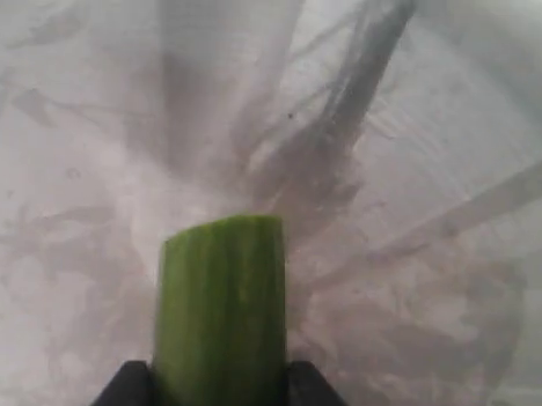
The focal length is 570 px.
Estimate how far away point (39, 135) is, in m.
0.157
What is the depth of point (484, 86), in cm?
13.8
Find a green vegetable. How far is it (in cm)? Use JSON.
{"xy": [219, 349], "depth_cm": 10.2}
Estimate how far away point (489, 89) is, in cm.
13.8
